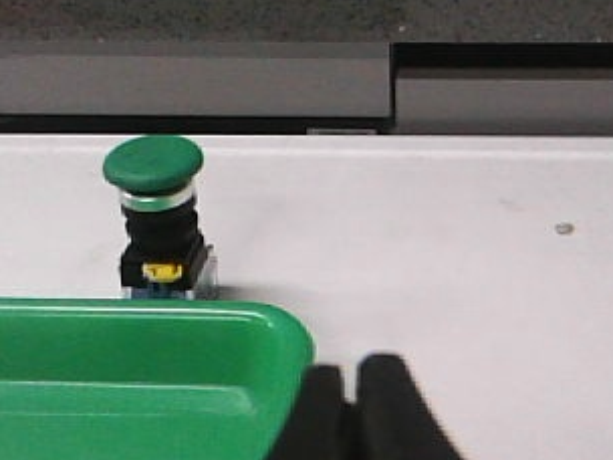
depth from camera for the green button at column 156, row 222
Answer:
382 mm
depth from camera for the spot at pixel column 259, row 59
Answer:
542 mm
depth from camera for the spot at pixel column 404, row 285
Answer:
434 mm
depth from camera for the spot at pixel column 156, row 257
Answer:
388 mm
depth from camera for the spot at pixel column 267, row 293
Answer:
434 mm
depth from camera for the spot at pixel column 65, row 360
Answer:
389 mm
